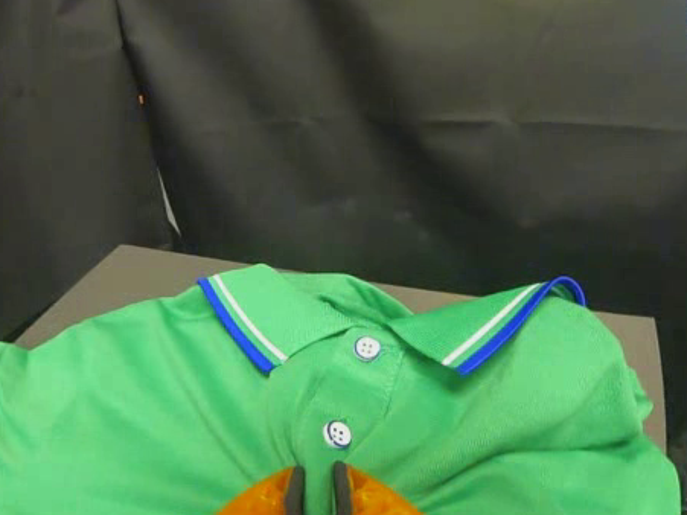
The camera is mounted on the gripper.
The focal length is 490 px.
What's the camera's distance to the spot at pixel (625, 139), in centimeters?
Roughly 62.9 cm from the viewpoint.
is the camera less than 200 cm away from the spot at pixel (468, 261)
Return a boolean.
true
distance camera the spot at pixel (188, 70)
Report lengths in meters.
It's roughly 0.655 m from the lens.
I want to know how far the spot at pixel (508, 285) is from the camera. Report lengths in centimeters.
That's 83.4 cm.
